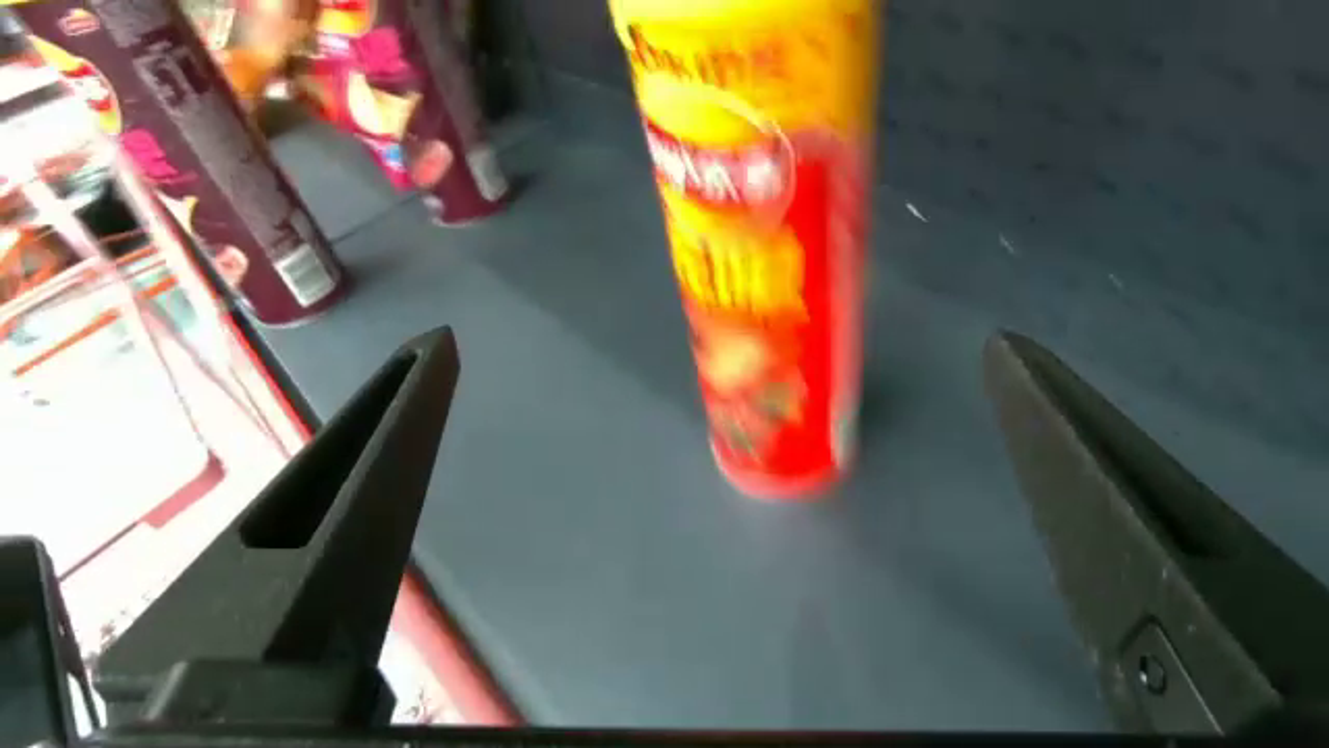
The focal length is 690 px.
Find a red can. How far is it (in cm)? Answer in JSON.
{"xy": [121, 48], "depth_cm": 31.3}
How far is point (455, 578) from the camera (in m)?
0.282
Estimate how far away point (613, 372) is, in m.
0.354
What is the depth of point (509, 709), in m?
0.245
